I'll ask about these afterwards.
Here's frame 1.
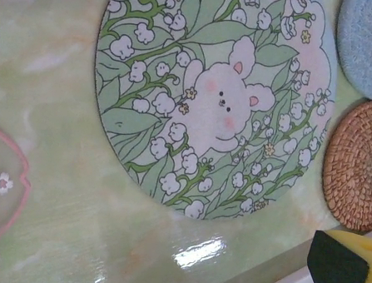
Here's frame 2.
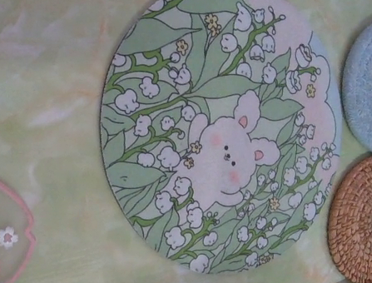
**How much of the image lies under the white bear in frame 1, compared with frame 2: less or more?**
more

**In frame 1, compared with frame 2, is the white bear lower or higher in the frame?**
higher

